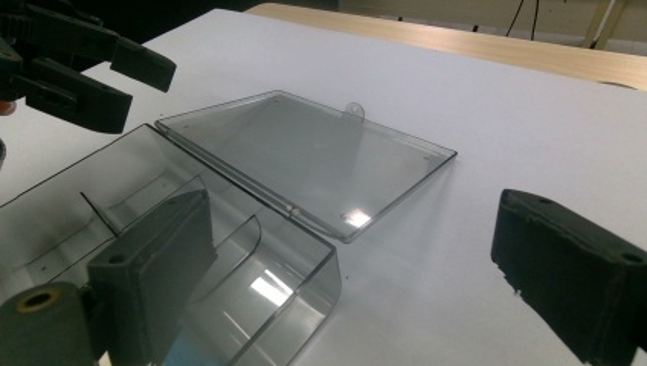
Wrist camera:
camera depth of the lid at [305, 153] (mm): 254
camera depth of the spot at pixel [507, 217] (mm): 85
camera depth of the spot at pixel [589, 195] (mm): 189
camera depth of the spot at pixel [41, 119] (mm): 359
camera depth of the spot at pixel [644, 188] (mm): 188
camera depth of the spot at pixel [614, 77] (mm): 301
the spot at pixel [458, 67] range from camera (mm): 308
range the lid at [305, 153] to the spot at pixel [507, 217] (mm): 182
